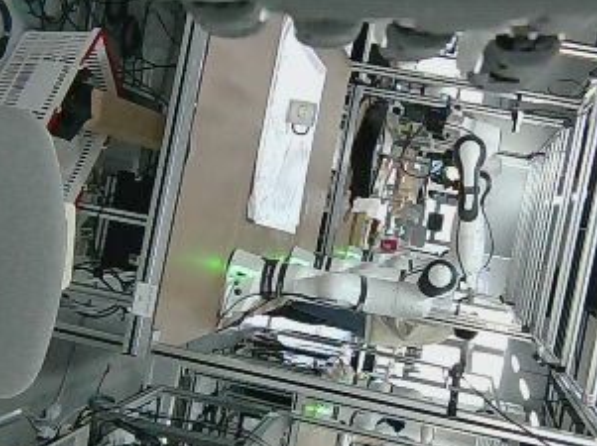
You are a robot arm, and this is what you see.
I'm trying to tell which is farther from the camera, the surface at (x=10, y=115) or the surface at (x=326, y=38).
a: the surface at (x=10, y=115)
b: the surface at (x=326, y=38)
a
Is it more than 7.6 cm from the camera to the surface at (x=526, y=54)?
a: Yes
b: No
a
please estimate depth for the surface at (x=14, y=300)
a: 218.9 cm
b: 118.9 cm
b
